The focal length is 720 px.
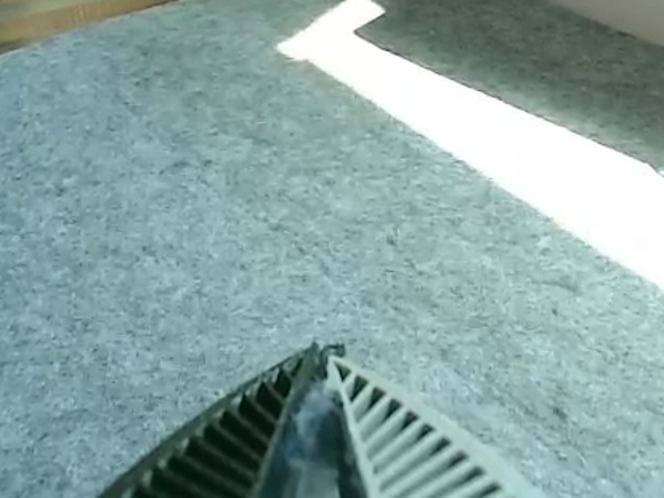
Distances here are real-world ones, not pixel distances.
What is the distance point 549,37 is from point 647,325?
9.57 inches

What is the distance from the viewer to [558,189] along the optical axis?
13.28 inches

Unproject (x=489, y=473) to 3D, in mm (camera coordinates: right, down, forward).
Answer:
(21, 30, 98)

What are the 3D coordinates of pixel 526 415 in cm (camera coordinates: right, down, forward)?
(6.6, 5.6, 24.2)

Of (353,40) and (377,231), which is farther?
(353,40)

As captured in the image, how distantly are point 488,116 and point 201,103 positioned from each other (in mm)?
151

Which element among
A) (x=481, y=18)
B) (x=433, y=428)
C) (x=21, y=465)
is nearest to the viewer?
(x=433, y=428)

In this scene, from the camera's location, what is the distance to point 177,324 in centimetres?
26.6

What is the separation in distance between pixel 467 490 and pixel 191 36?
38.4cm

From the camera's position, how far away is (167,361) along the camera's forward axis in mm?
253

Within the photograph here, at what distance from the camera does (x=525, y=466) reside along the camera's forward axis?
0.228m

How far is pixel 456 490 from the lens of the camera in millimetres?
95

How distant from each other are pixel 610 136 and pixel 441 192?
4.24 inches

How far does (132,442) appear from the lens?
0.750 feet

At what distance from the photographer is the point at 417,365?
256 millimetres

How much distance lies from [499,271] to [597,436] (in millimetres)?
80

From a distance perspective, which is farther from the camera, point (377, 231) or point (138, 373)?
point (377, 231)

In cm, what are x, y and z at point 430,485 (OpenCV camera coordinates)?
(1.3, 3.2, 9.7)

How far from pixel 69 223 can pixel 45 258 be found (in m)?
0.022

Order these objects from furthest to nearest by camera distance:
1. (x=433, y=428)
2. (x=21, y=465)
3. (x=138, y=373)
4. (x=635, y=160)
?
(x=635, y=160)
(x=138, y=373)
(x=21, y=465)
(x=433, y=428)

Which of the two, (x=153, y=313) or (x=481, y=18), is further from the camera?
(x=481, y=18)

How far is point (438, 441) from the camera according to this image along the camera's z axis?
10.6 centimetres

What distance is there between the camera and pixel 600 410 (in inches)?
9.64
